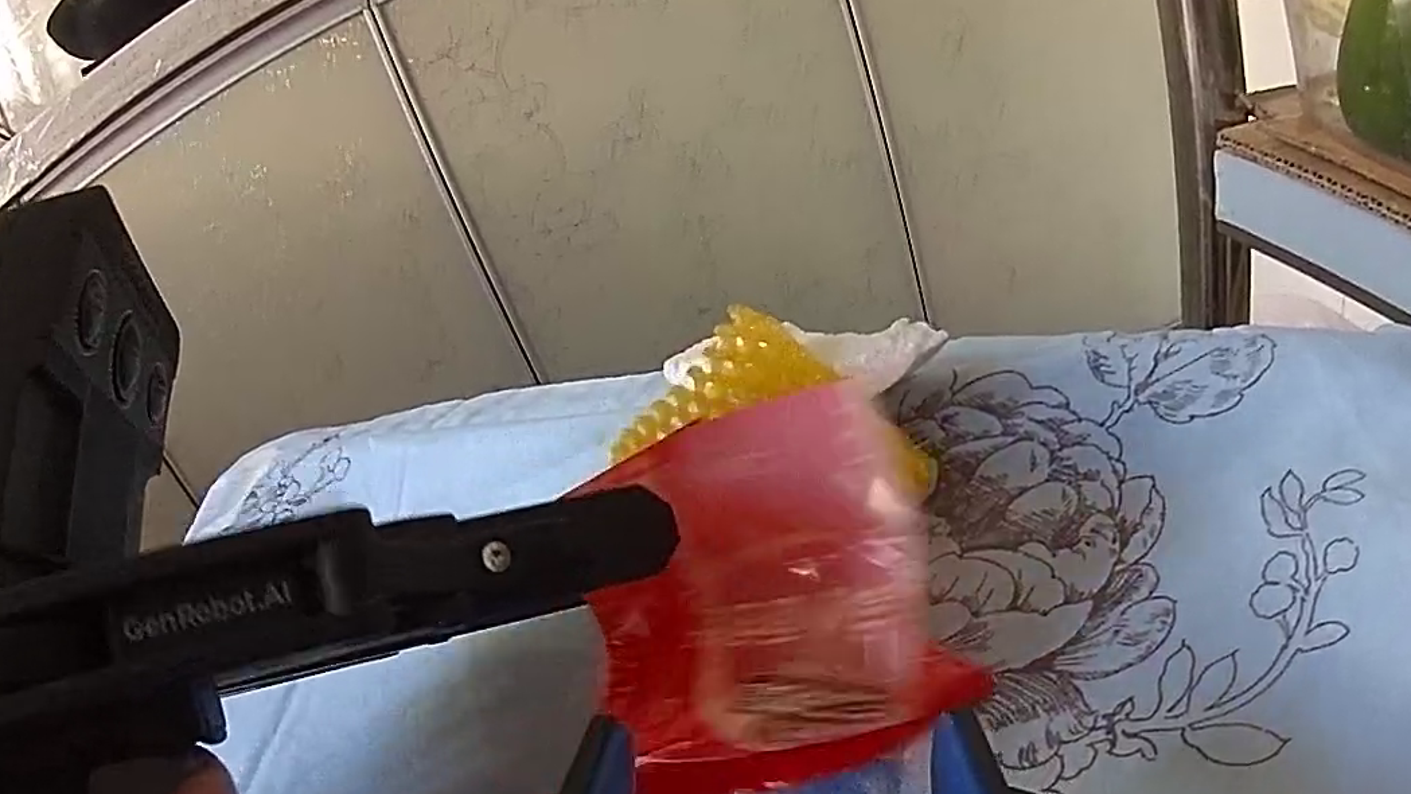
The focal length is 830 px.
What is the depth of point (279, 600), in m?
0.10
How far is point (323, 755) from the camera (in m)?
0.21
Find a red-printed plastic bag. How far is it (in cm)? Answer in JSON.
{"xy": [780, 654], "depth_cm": 16.8}
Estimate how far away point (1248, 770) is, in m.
0.14
